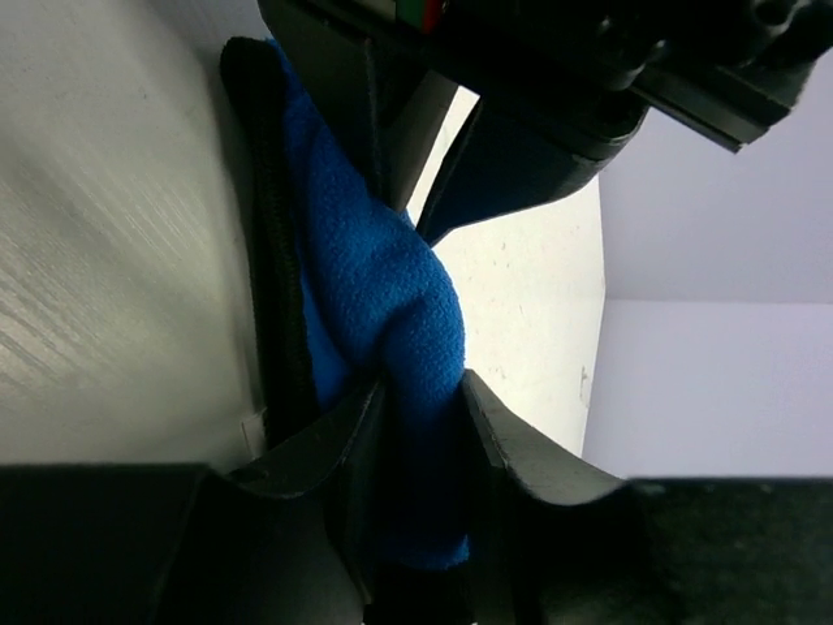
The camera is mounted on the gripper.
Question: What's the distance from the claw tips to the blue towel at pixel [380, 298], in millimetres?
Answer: around 34 mm

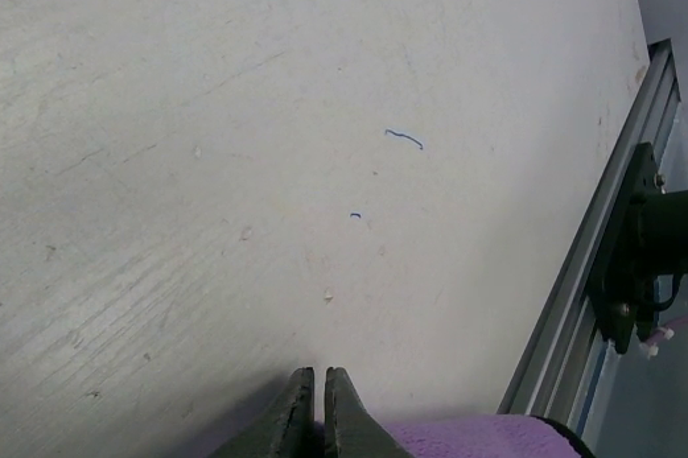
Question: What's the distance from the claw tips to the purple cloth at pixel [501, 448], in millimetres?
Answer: around 72 mm

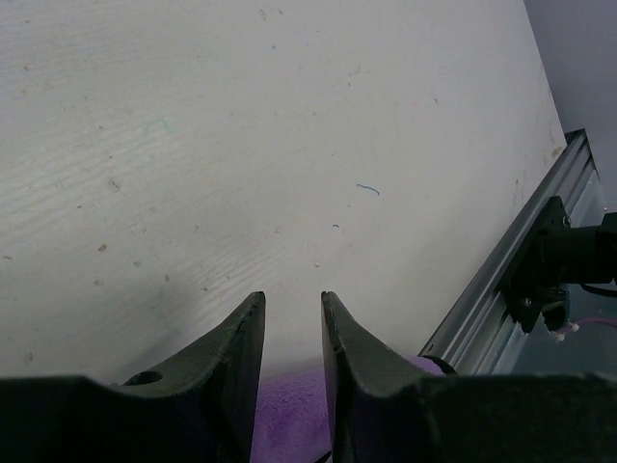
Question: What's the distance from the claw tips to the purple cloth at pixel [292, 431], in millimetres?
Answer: around 88 mm

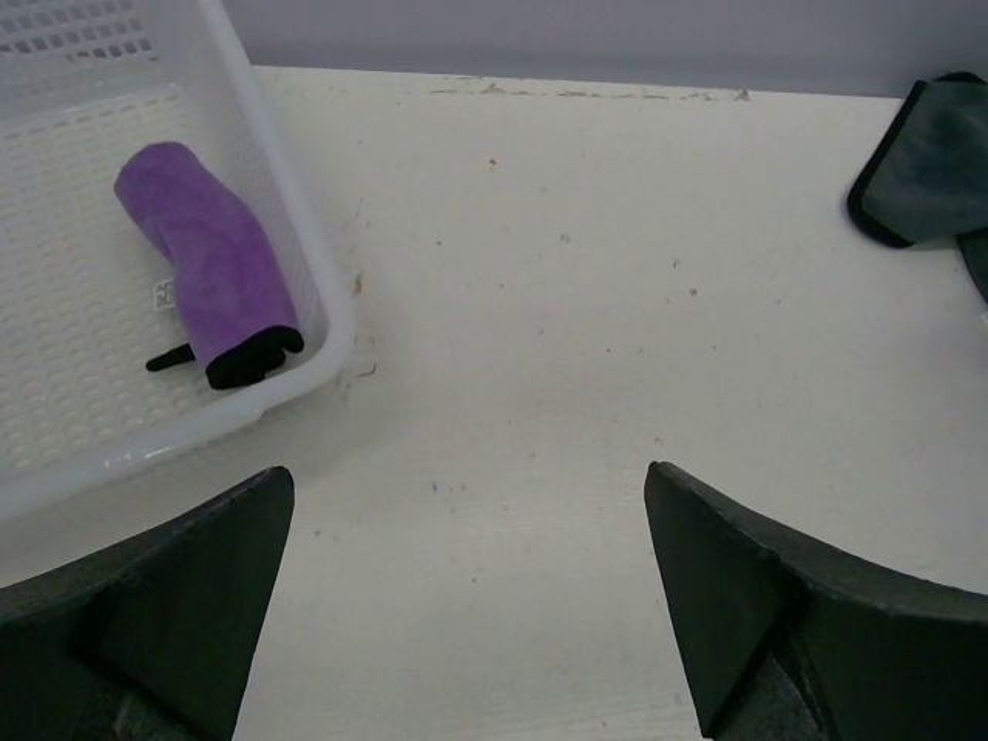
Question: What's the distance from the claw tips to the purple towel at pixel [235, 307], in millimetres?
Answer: around 259 mm

